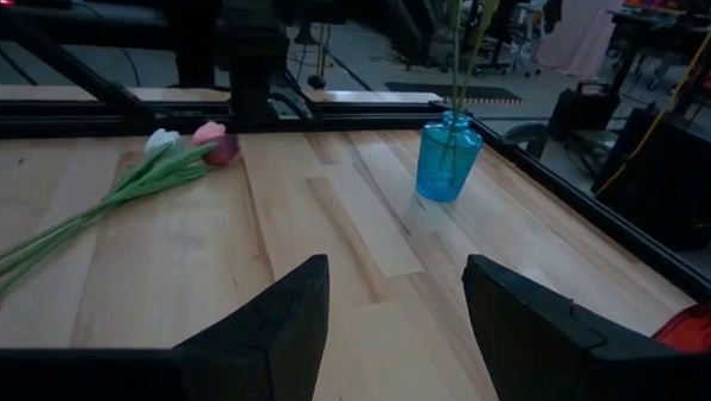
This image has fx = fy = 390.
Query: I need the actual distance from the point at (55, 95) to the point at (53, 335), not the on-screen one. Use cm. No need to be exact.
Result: Around 45 centimetres
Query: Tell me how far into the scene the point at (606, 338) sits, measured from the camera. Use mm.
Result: Around 60 millimetres
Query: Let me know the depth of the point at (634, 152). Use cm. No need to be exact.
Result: Around 202 centimetres
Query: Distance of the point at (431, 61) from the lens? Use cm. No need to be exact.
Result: Around 436 centimetres
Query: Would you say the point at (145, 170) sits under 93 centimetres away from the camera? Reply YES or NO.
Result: YES
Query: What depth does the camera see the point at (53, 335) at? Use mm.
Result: Around 253 millimetres
